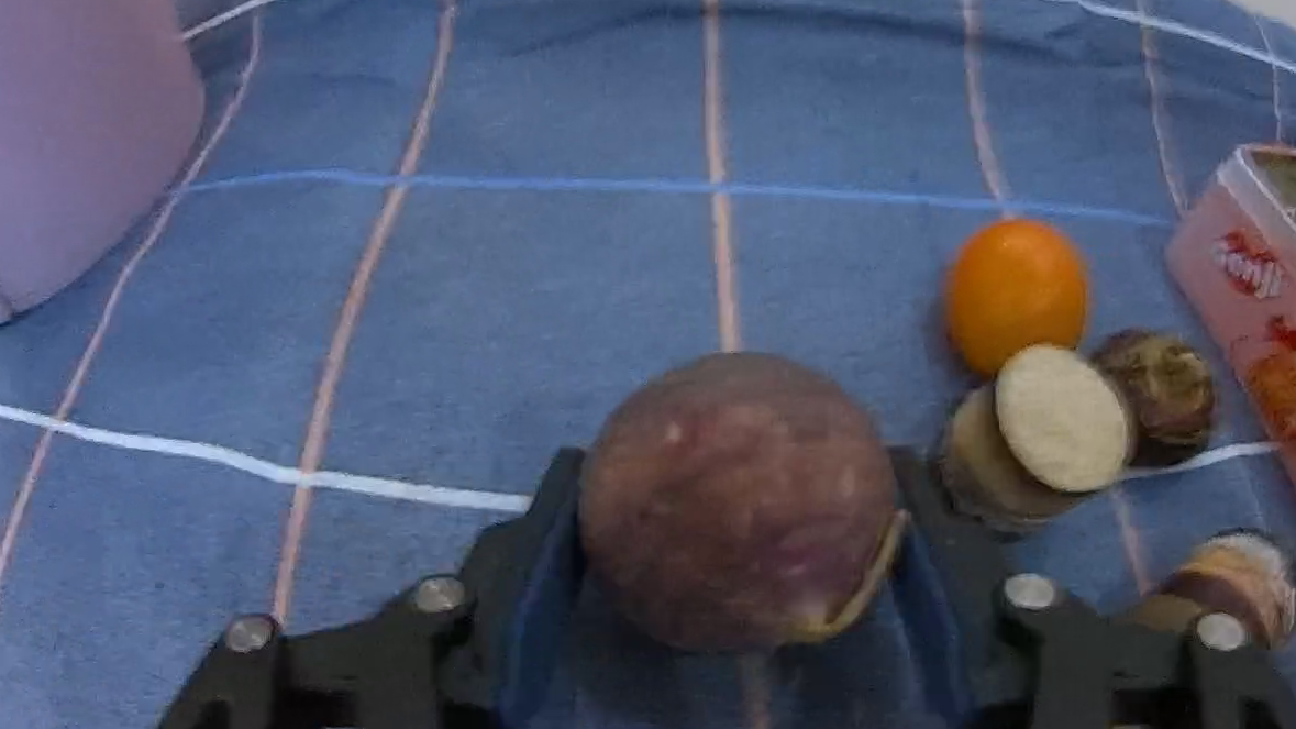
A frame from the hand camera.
1. The round purple-brown fruit seen at column 738, row 496: how wide? Answer in inches. Just the number.
1.8
2. Quick one: depth of the round purple-brown fruit seen at column 738, row 496? Answer in inches. Just the number.
3.3
3. Between the blue checked bed cover seen at column 531, row 67 and the round purple-brown fruit seen at column 738, row 496, how far is it? Answer in inches. Just the number.
6.5
